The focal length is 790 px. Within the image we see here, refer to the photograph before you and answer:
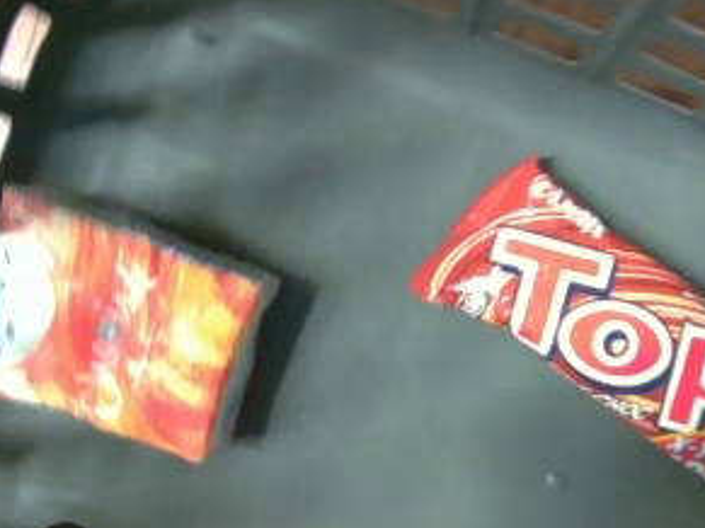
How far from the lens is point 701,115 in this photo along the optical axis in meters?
0.210

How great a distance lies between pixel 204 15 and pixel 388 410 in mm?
127

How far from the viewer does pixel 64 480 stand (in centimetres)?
24.8

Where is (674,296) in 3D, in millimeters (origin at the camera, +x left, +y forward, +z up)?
(-91, 212, -9)

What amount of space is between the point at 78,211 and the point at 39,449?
3.05 inches

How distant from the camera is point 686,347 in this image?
21.2cm

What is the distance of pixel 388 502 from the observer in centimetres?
23.8

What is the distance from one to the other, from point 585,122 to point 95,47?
0.465 ft

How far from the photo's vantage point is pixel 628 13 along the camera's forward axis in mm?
171

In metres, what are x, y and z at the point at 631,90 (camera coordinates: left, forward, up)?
(-0.078, 0.212, 0.048)

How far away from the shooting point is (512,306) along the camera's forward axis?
216 mm

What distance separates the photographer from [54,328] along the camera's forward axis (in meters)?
0.215

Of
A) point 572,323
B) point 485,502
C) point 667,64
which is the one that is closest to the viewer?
point 667,64

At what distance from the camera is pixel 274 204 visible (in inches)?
9.41

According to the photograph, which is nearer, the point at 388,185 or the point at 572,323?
the point at 572,323

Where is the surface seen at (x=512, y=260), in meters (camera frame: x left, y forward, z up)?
(-0.045, 0.216, 0.001)

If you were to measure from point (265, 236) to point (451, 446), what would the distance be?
0.084 m

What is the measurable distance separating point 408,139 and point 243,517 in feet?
0.408

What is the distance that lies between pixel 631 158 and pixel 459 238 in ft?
0.188

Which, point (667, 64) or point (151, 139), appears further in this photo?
point (151, 139)

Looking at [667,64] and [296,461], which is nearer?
[667,64]

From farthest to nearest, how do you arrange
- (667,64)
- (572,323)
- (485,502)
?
(485,502) → (572,323) → (667,64)

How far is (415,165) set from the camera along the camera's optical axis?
0.773 ft
